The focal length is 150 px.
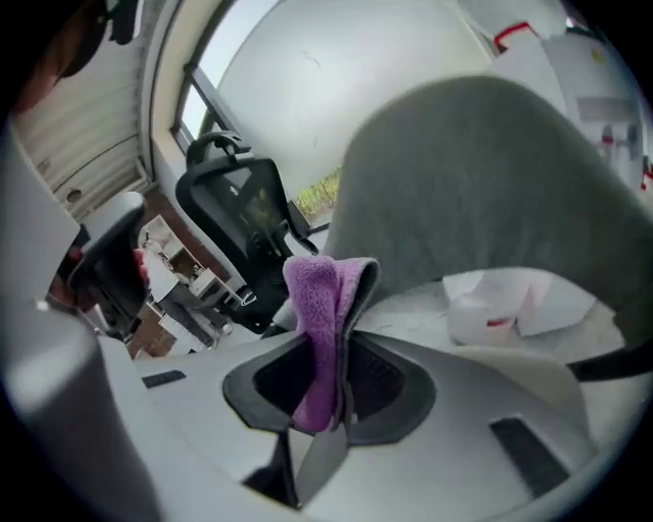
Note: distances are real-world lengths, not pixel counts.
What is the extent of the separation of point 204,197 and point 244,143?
0.26 meters

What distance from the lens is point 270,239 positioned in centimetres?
64.7

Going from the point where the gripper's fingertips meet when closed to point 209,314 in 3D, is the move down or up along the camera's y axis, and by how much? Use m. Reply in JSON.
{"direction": "down", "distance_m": 0.700}

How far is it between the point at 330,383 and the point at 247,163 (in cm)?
70.1

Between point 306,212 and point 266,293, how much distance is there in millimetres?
943

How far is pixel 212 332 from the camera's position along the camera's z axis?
5.549ft

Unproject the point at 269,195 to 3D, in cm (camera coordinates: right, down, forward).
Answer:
(-29.1, -29.4, 67.2)

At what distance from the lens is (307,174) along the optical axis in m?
1.04

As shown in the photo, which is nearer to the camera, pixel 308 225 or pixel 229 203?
pixel 229 203

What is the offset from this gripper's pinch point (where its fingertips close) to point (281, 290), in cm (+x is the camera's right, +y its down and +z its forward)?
(-20.5, 8.6, 51.7)

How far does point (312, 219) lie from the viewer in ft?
4.55

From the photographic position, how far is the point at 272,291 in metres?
0.60

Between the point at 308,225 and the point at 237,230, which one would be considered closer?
the point at 237,230

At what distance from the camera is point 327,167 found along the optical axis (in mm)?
946

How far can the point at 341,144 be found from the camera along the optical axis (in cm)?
80.4

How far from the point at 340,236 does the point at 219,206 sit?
0.45 m

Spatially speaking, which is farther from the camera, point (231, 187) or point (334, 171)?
point (334, 171)

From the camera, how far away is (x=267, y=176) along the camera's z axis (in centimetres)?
64.8

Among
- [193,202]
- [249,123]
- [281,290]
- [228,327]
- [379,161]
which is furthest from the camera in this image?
[228,327]

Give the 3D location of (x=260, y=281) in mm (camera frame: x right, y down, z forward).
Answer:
(-276, 97, 567)

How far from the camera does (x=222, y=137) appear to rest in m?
0.39

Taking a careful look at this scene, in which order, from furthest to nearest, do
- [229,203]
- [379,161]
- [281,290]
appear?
1. [281,290]
2. [229,203]
3. [379,161]

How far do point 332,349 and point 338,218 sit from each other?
0.18 m

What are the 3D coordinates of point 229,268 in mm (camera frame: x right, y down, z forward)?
(-1874, 211, 2515)

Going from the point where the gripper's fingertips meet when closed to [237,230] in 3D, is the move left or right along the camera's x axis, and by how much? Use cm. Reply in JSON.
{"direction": "left", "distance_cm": 32.8}

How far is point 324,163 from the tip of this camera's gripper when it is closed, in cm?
106.6

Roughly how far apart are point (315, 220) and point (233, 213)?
943 millimetres
